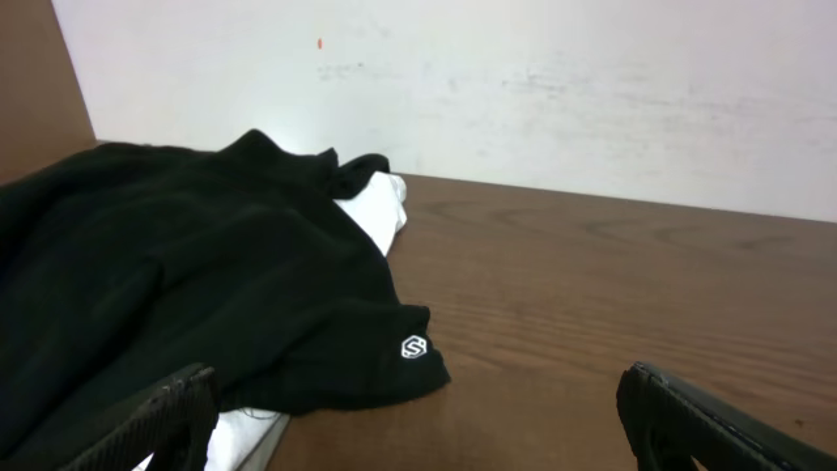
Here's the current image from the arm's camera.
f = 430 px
- Would a 0.1m advance of the TCP along its approach vector fall short of the black garment seen at (170, 287)? Answer yes or no.
= Yes
- Is the black garment seen at (170, 287) leftward or rightward of the gripper?
= left
